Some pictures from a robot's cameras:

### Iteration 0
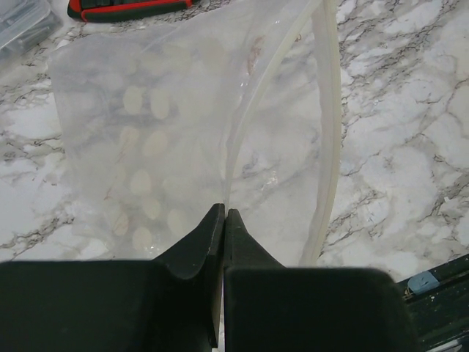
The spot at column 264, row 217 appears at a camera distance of 347 mm.
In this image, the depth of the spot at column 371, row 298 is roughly 30 mm.
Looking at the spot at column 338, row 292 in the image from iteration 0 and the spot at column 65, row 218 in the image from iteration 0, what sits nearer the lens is the spot at column 338, row 292 in the image from iteration 0.

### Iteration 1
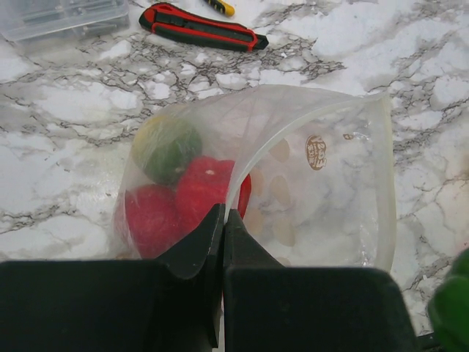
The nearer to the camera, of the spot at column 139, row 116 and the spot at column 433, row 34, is the spot at column 139, row 116.
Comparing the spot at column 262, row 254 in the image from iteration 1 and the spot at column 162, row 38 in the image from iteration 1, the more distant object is the spot at column 162, row 38 in the image from iteration 1.

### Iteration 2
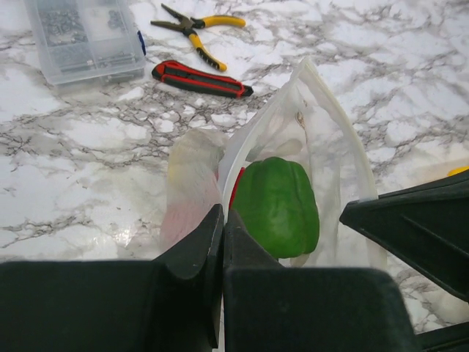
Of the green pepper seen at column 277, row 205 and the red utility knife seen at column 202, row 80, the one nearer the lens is the green pepper.
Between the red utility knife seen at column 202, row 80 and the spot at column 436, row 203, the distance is 378 mm.
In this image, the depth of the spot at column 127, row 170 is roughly 406 mm.

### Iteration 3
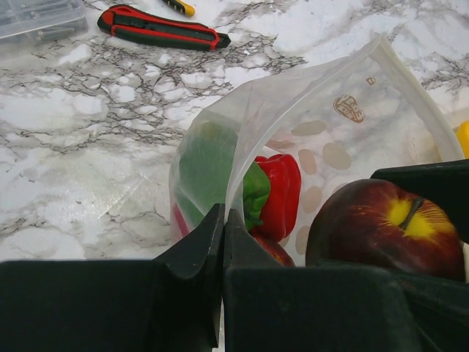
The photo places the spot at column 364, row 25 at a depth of 451 mm.
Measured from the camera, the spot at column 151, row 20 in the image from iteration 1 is 345 mm away.
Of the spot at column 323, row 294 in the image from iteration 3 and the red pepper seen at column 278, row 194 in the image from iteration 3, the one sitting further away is the red pepper seen at column 278, row 194 in the image from iteration 3.
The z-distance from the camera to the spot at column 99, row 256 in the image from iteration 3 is 319 mm.
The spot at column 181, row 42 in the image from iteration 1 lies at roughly 364 mm from the camera.
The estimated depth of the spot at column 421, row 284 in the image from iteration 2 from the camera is 455 mm.
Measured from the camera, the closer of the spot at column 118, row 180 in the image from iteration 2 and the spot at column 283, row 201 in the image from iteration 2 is the spot at column 283, row 201 in the image from iteration 2.
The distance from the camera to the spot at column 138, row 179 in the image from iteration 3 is 340 mm.
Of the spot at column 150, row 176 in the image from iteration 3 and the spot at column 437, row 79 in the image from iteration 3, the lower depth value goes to the spot at column 150, row 176 in the image from iteration 3.
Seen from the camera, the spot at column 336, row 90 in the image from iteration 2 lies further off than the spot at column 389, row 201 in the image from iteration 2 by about 347 mm.
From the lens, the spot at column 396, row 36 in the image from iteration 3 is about 464 mm away.
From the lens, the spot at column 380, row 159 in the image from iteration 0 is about 344 mm away.
